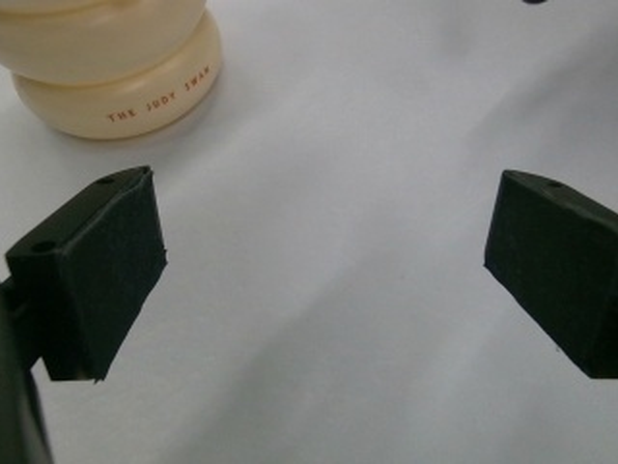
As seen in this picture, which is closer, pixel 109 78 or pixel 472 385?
pixel 472 385

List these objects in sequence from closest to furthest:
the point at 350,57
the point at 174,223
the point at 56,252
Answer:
the point at 56,252, the point at 174,223, the point at 350,57

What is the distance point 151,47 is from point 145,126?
3.8 centimetres

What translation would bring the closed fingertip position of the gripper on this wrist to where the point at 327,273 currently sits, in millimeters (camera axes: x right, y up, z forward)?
(4, -21, 57)

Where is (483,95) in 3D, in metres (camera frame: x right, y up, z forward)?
(0.089, 0.070, 0.215)

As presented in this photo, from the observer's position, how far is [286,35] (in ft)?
0.812

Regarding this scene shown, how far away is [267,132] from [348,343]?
0.111m

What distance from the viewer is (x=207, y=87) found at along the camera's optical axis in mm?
208

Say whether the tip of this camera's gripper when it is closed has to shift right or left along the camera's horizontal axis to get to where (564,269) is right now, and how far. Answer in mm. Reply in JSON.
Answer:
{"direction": "right", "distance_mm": 46}

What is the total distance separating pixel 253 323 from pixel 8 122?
0.177 meters

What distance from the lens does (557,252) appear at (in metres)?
0.081

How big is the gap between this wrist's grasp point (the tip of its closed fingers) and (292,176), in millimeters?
86

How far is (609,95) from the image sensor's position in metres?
0.212

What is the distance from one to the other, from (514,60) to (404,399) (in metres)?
0.191

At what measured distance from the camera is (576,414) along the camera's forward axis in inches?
5.28

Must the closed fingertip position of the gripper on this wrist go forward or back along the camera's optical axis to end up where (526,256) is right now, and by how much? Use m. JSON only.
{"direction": "back", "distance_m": 0.018}

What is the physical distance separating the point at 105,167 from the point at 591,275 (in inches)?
7.71

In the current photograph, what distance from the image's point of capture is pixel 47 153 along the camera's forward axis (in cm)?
20.3

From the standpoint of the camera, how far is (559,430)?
0.434ft

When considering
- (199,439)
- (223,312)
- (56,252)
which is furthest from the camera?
(223,312)

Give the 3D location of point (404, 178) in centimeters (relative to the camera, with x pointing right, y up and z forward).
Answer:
(4.3, 2.4, 18.8)

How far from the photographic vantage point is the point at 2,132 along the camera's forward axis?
0.698 feet

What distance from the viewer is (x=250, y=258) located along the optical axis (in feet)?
0.554

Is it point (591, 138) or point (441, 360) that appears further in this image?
point (591, 138)

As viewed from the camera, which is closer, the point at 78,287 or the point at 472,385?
the point at 78,287

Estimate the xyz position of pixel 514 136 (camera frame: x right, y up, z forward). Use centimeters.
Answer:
(9.7, 4.5, 20.0)

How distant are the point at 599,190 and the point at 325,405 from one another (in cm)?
14.8
